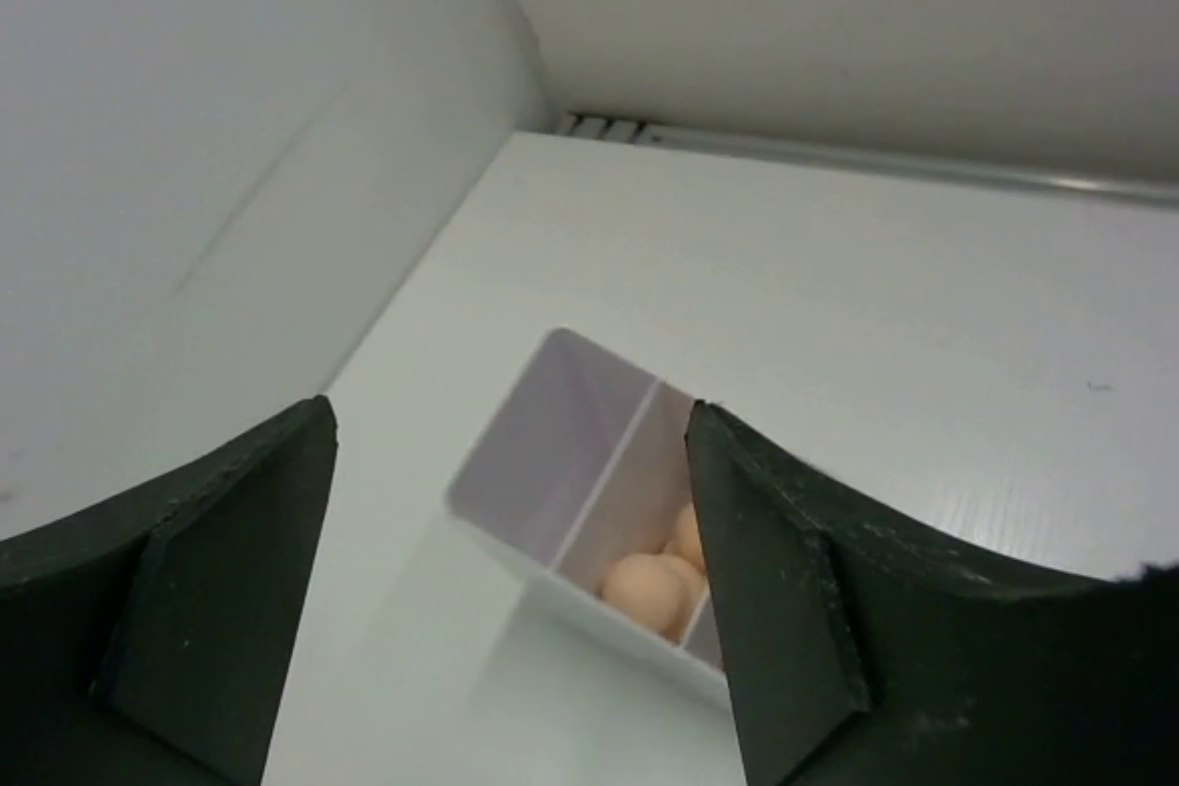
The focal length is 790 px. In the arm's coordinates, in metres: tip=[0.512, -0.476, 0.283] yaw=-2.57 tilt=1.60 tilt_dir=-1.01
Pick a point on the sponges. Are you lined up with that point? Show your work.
Sponges: pixel (656, 586)
Going straight down, the gripper lands at: (751, 754)
Offset right in the picture ≈ -0.016 m
Offset up in the picture ≈ 0.046 m
Picture right, in the arm's axes = (cos(yaw), sin(yaw)) = (cos(-2.57), sin(-2.57)) = (-0.841, -0.541)
Picture up, in the arm's axes = (-sin(yaw), cos(yaw)) = (0.541, -0.841)
Move = offset right × picture right + offset up × picture up = -0.016 × (-0.841, -0.541) + 0.046 × (0.541, -0.841) = (0.038, -0.030) m
New position = tip + move = (0.512, -0.476) + (0.038, -0.030) = (0.550, -0.506) m
Length of the move = √(0.038² + (-0.030)²) = 0.048 m
Lined up (within 0.02 m)? 0.048 ≥ 0.02, so no
